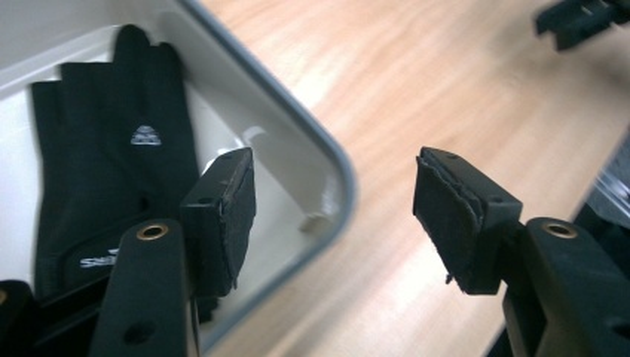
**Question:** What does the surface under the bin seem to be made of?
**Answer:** Wood or wood-look laminate

**Question:** What distance is the grey bin near x=312, y=153 from the camera at? Round it.
**Answer:** around 18 centimetres

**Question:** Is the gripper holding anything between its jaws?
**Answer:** No, there is nothing between its jaws.

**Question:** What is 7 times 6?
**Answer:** 42

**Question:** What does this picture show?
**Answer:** A black gripper is open above a light wood-look surface, beside a pale bin with a dark glove lying in it.

